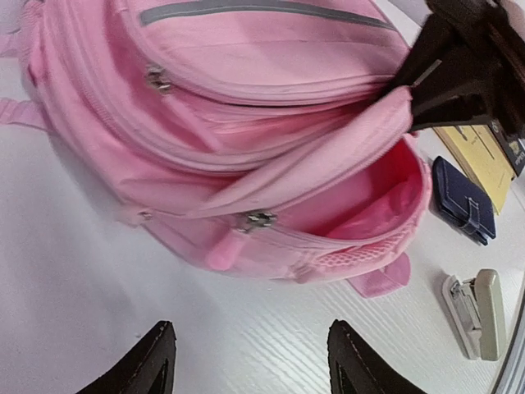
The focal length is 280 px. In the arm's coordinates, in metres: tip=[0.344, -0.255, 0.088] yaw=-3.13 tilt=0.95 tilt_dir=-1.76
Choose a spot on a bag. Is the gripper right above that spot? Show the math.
Bag: at (234, 125)
Going straight down, the gripper lands at: (222, 329)
Error right in the picture ≈ -0.013 m (measured parallel to the ground, though from here the point appears right of the landing spot)
Error up in the picture ≈ 0.081 m
Picture right, in the arm's axes = (cos(yaw), sin(yaw)) = (cos(-3.13), sin(-3.13)) = (-1.000, -0.012)
Picture up, in the arm's axes = (-sin(yaw), cos(yaw)) = (0.012, -1.000)
Move = error right × picture right + error up × picture up = -0.013 × (-1.000, -0.012) + 0.081 × (0.012, -1.000) = (0.014, -0.081) m
New position = tip + move = (0.344, -0.255) + (0.014, -0.081) = (0.358, -0.336) m
Distance to move = √(0.014² + (-0.081)²) = 0.082 m
Lined up (within 0.02 m)? 0.082 ≥ 0.02, so no
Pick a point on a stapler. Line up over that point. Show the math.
Stapler: at (474, 300)
Going straight down, the gripper lands at: (222, 329)
Error right in the picture ≈ 0.224 m
Error up in the picture ≈ 0.000 m
Picture right, in the arm's axes = (cos(yaw), sin(yaw)) = (cos(-3.13), sin(-3.13)) = (-1.000, -0.012)
Picture up, in the arm's axes = (-sin(yaw), cos(yaw)) = (0.012, -1.000)
Move = error right × picture right + error up × picture up = 0.224 × (-1.000, -0.012) + 0.000 × (0.012, -1.000) = (-0.224, -0.003) m
New position = tip + move = (0.344, -0.255) + (-0.224, -0.003) = (0.120, -0.258) m
Distance to move = √((-0.224)² + (-0.003)²) = 0.224 m
Lined up to begin with (within 0.02 m)? 0.224 ≥ 0.02, so no
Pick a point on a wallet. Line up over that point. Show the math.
Wallet: at (463, 204)
Going straight down, the gripper lands at: (222, 329)
Error right in the picture ≈ 0.250 m
Error up in the picture ≈ 0.102 m
Picture right, in the arm's axes = (cos(yaw), sin(yaw)) = (cos(-3.13), sin(-3.13)) = (-1.000, -0.012)
Picture up, in the arm's axes = (-sin(yaw), cos(yaw)) = (0.012, -1.000)
Move = error right × picture right + error up × picture up = 0.250 × (-1.000, -0.012) + 0.102 × (0.012, -1.000) = (-0.249, -0.105) m
New position = tip + move = (0.344, -0.255) + (-0.249, -0.105) = (0.095, -0.360) m
Distance to move = √((-0.249)² + (-0.105)²) = 0.270 m
Lined up to begin with (within 0.02 m)? 0.270 ≥ 0.02, so no
